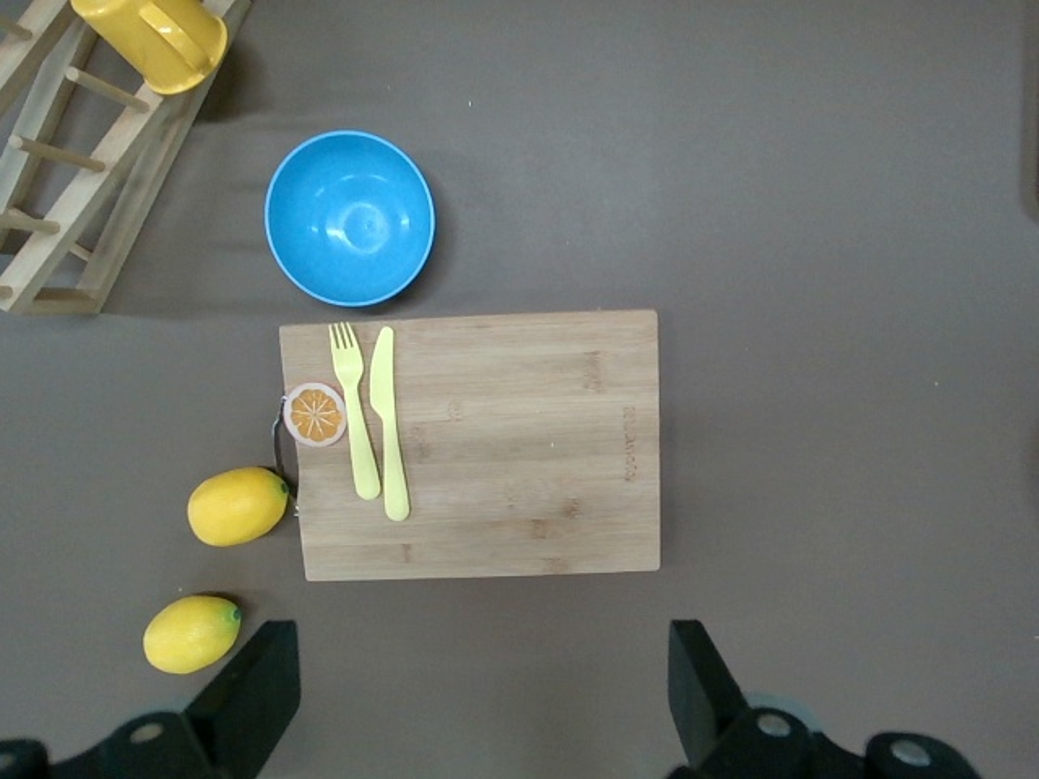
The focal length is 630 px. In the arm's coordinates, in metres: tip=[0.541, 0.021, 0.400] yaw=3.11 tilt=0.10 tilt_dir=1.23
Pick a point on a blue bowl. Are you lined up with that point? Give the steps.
Blue bowl: pixel (348, 211)
Where the gripper would land: (527, 383)
Offset right in the picture ~ -0.150 m
Offset up in the picture ~ 0.148 m
Picture right, in the arm's axes = (cos(yaw), sin(yaw)) = (cos(3.11), sin(3.11)) = (-1.000, 0.032)
Picture up, in the arm's axes = (-sin(yaw), cos(yaw)) = (-0.032, -1.000)
Move = offset right * picture right + offset up * picture up = -0.150 * (-1.000, 0.032) + 0.148 * (-0.032, -1.000) = (0.145, -0.153) m
New position = tip + move = (0.541, 0.021) + (0.145, -0.153) = (0.686, -0.132) m
Length of the move = sqrt(0.145**2 + (-0.153)**2) = 0.211 m
Lined up (within 0.02 m)? 0.211 >= 0.02, so no
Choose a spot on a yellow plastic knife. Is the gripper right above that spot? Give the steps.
Yellow plastic knife: pixel (395, 486)
Where the gripper would land: (527, 383)
Offset right in the picture ~ -0.120 m
Offset up in the picture ~ -0.091 m
Picture right, in the arm's axes = (cos(yaw), sin(yaw)) = (cos(3.11), sin(3.11)) = (-1.000, 0.032)
Picture up, in the arm's axes = (-sin(yaw), cos(yaw)) = (-0.032, -1.000)
Move = offset right * picture right + offset up * picture up = -0.120 * (-1.000, 0.032) + (-0.091) * (-0.032, -1.000) = (0.123, 0.087) m
New position = tip + move = (0.541, 0.021) + (0.123, 0.087) = (0.664, 0.108) m
Length of the move = sqrt(0.123**2 + 0.087**2) = 0.151 m
Lined up (within 0.02 m)? 0.151 >= 0.02, so no
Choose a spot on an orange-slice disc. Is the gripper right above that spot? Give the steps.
Orange-slice disc: pixel (315, 409)
Where the gripper would land: (527, 383)
Offset right in the picture ~ -0.187 m
Offset up in the picture ~ -0.021 m
Picture right, in the arm's axes = (cos(yaw), sin(yaw)) = (cos(3.11), sin(3.11)) = (-1.000, 0.032)
Picture up, in the arm's axes = (-sin(yaw), cos(yaw)) = (-0.032, -1.000)
Move = offset right * picture right + offset up * picture up = -0.187 * (-1.000, 0.032) + (-0.021) * (-0.032, -1.000) = (0.188, 0.015) m
New position = tip + move = (0.541, 0.021) + (0.188, 0.015) = (0.729, 0.036) m
Length of the move = sqrt(0.188**2 + 0.015**2) = 0.189 m
Lined up (within 0.02 m)? 0.189 >= 0.02, so no
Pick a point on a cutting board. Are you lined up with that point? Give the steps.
Cutting board: pixel (528, 413)
Where the gripper would land: (527, 383)
Offset right in the picture ~ 0.000 m
Offset up in the picture ~ -0.026 m
Picture right, in the arm's axes = (cos(yaw), sin(yaw)) = (cos(3.11), sin(3.11)) = (-1.000, 0.032)
Picture up, in the arm's axes = (-sin(yaw), cos(yaw)) = (-0.032, -1.000)
Move = offset right * picture right + offset up * picture up = 0.000 * (-1.000, 0.032) + (-0.026) * (-0.032, -1.000) = (0.001, 0.026) m
New position = tip + move = (0.541, 0.021) + (0.001, 0.026) = (0.542, 0.047) m
Length of the move = sqrt(0.001**2 + 0.026**2) = 0.026 m
Lined up (within 0.02 m)? 0.026 >= 0.02, so no
